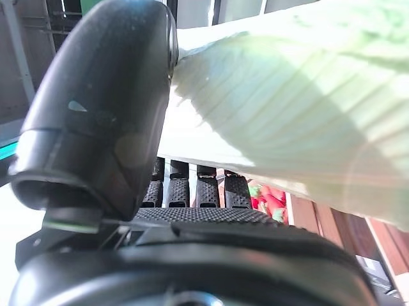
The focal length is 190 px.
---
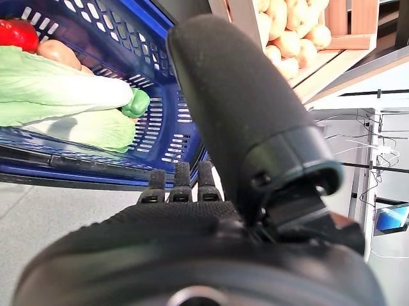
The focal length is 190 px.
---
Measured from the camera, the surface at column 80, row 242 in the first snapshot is 4.9 centimetres away.
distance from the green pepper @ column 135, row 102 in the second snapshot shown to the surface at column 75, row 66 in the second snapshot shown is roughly 15.0 centimetres
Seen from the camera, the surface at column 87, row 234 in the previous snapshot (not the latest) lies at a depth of 4.9 centimetres.
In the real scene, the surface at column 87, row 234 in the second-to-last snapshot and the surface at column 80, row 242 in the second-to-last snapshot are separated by 0.3 centimetres, point to point.
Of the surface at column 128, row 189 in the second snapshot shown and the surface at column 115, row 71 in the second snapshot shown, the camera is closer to the surface at column 128, row 189 in the second snapshot shown.
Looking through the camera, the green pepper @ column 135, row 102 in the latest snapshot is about 52.4 centimetres away.
